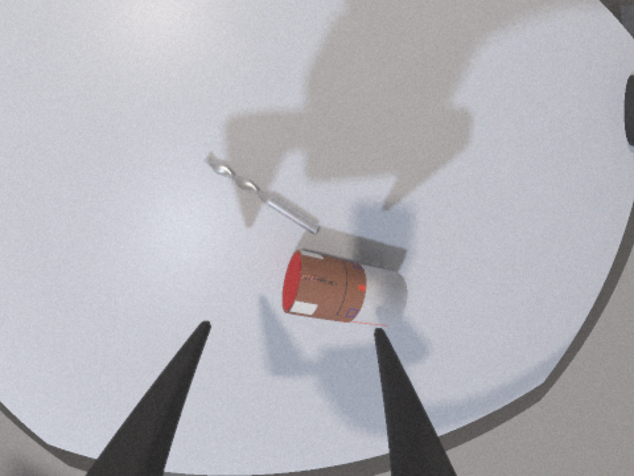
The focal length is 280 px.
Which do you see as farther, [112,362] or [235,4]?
[112,362]

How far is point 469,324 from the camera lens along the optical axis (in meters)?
0.215

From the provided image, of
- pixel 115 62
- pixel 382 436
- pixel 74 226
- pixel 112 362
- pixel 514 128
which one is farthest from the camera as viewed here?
pixel 382 436

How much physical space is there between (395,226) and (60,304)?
0.239 metres

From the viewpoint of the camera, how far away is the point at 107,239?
12.7 centimetres

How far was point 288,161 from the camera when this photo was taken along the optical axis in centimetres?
12.9

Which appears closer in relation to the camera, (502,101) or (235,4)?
(235,4)

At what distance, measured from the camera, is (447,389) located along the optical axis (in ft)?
0.879

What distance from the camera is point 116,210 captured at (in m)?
0.121

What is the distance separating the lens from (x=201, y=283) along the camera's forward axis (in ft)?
0.491

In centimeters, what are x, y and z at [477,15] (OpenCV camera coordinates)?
(9.3, -12.7, 10.5)

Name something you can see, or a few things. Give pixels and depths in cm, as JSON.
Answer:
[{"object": "battery", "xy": [342, 291], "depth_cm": 13.0}]

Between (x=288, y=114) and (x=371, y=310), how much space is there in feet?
0.338

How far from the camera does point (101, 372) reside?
17.1cm

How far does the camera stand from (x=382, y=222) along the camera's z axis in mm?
153

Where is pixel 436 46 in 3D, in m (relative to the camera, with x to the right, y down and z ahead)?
(0.063, -0.099, 0.113)

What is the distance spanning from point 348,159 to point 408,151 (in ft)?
0.111

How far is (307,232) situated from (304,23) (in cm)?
10.5
